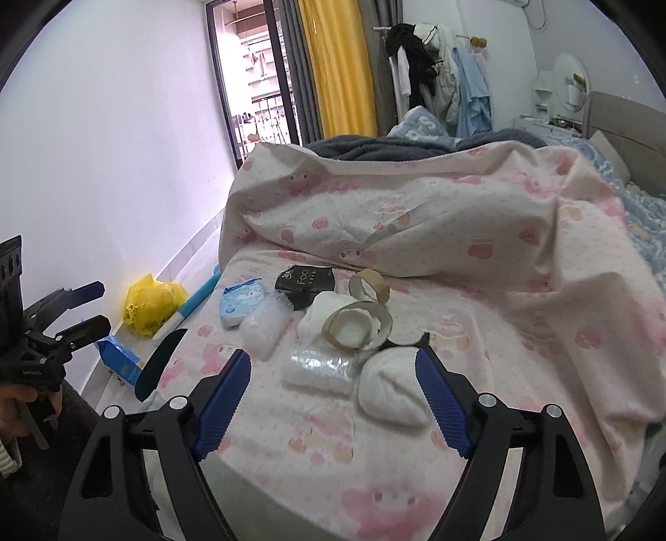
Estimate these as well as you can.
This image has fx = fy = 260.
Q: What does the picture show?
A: A gripper's jaws reach over a pink-patterned sheet holding small packs, cardboard rings and white bundles, in a bedroom with hanging clothes and a yellow curtain.
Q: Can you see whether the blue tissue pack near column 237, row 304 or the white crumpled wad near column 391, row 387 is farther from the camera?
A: Farther: the blue tissue pack
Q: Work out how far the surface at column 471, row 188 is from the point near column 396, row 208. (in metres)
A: My estimate is 0.096 m.
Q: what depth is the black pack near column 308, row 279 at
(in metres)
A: Estimated at 0.313 m.
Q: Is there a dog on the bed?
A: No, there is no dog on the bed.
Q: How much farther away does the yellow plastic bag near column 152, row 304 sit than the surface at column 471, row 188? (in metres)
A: Close to 0.673 m.
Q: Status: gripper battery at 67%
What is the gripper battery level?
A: The gripper battery is at 67%.
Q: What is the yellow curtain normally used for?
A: Covering a window or door
